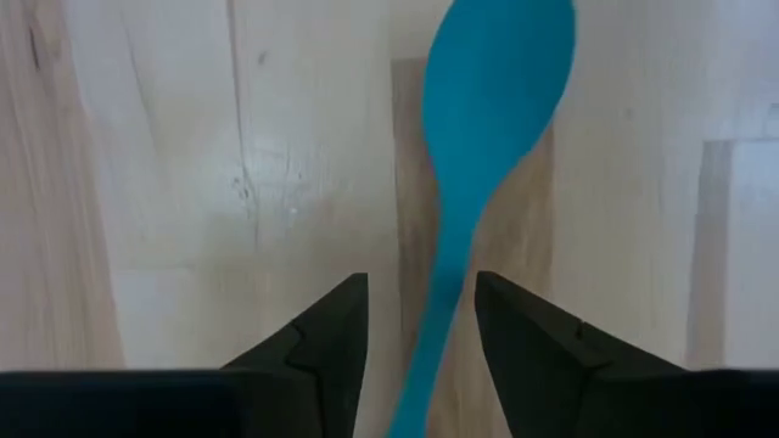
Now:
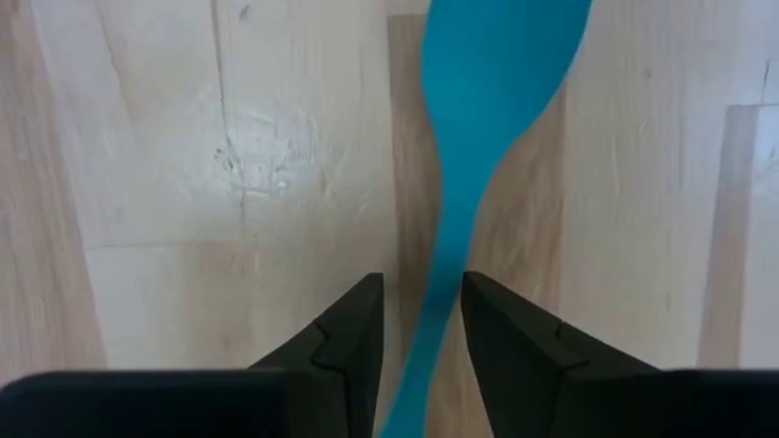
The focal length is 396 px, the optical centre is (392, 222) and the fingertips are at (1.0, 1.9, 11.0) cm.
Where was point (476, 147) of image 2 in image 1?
[472, 177]
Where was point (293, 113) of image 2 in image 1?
[304, 147]
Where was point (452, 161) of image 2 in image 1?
[450, 188]
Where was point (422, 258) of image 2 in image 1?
[422, 272]
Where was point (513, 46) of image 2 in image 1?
[504, 88]
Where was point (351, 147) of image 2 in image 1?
[356, 176]
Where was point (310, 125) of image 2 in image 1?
[319, 157]
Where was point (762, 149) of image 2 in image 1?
[738, 179]
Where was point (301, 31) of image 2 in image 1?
[313, 73]
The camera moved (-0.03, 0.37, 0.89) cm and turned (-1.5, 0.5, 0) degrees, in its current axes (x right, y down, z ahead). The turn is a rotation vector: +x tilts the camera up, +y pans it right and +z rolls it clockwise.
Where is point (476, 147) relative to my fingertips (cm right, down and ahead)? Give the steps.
Same point in image 1: (472, 177)
Lens distortion: small
Corrected for the turn = (472, 177) rotated by (1.5, -0.5, 0) degrees = (469, 167)
Parallax in y = 167 - 147 = 20 px
Pixels from centre = 167 - 222 = -55 px
Depth = (focal length · move down - pixels from centre · move ahead) / parallax = (396 · 0.37 - (-55) · 0.89) / 20 = (146.52 - (-48.95)) / 20 = 195.47 / 20 = 9.8 cm
Right of the camera = (x - centre x) · depth / focal length = (476 - 392) · 9.8 / 396 = 2.1 cm
Down from the camera = (y - centre y) · depth / focal length = (147 - 222) · 9.8 / 396 = -1.9 cm
From the fingertips = (right, down, depth) - fingertips = (2.1, -1.9, 9.8) - (1.0, 1.9, 11.0) = (1.1, -3.8, -1.2) cm
Between the fingers? no
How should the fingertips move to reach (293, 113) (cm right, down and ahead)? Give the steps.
Same point in image 1: (304, 147)
Lens distortion: small
Corrected for the turn = (304, 147) rotated by (1.5, -0.5, 0) degrees = (300, 136)
Parallax in y = 136 - 113 = 23 px
Pixels from centre = 136 - 222 = -86 px
Depth = (focal length · move down - pixels from centre · move ahead) / parallax = (396 · 0.37 - (-86) · 0.89) / 23 = (146.52 - (-76.54)) / 23 = 223.06 / 23 = 9.7 cm
Right of the camera = (x - centre x) · depth / focal length = (293 - 392) · 9.7 / 396 = -2.4 cm
Down from the camera = (y - centre y) · depth / focal length = (113 - 222) · 9.7 / 396 = -2.7 cm
From the fingertips = (right, down, depth) - fingertips = (-2.4, -2.7, 9.7) - (1.0, 1.9, 11.0) = (-3.4, -4.6, -1.3) cm
Between the fingers? no
